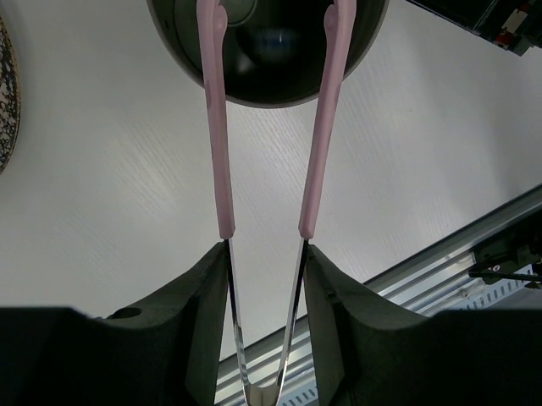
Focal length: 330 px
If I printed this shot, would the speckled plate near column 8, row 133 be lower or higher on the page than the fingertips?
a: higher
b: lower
a

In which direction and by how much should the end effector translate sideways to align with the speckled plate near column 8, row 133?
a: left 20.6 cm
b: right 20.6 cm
a

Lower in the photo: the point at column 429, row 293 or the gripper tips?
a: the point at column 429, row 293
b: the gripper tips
a

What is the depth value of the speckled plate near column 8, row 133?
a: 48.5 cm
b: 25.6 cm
b

